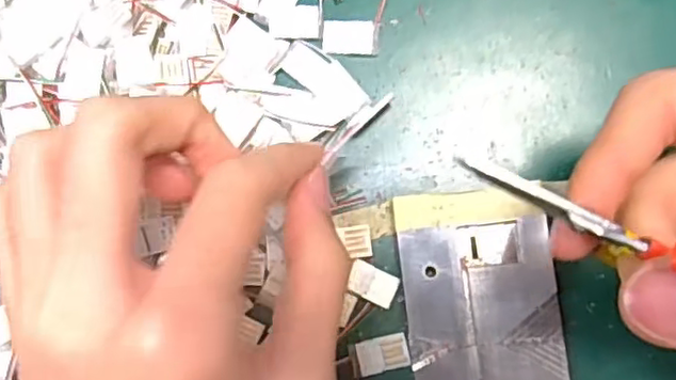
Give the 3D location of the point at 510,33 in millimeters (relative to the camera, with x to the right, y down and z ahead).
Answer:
(61, -55, 238)

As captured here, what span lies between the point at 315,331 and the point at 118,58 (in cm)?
11.7

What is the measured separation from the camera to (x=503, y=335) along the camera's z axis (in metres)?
0.22

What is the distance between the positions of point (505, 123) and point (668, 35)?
6.1 cm

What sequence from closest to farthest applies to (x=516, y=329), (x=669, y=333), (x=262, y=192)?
(x=669, y=333), (x=262, y=192), (x=516, y=329)

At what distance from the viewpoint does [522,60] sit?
23.7 cm

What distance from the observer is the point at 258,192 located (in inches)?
6.62

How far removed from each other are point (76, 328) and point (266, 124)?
10.9 centimetres

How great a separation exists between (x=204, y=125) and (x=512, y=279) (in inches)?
4.44

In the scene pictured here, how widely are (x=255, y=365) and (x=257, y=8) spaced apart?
0.13 metres

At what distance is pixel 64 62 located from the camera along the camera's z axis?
0.23 metres

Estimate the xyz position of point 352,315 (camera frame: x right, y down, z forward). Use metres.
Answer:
(0.005, 0.043, 0.233)

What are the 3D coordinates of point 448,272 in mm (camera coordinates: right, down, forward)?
(36, 27, 225)

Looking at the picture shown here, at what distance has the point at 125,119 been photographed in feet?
0.51

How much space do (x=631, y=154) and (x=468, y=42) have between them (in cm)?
9.0

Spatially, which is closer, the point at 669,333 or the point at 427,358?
the point at 669,333

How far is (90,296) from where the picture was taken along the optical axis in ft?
0.48

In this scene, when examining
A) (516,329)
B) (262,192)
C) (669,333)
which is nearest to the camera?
(669,333)

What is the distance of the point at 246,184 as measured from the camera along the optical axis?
166 mm

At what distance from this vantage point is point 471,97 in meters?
0.24

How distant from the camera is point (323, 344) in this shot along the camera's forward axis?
0.18 metres

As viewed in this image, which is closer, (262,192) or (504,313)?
(262,192)

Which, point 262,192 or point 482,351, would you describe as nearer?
point 262,192
